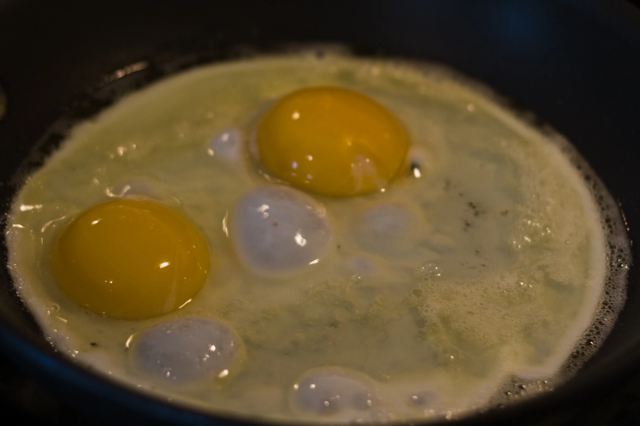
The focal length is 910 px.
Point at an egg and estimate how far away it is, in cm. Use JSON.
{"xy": [130, 260], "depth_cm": 23.8}
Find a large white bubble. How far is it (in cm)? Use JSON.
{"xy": [187, 350], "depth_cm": 23.2}
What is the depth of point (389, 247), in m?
0.263
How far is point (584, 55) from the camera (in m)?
0.294
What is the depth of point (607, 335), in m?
0.249
